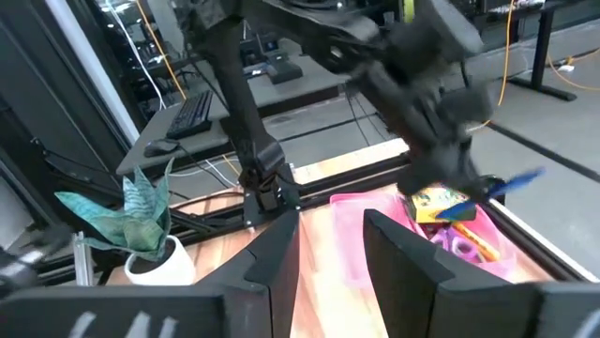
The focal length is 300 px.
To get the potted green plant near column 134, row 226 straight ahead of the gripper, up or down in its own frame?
down

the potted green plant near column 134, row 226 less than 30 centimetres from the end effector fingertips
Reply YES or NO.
NO

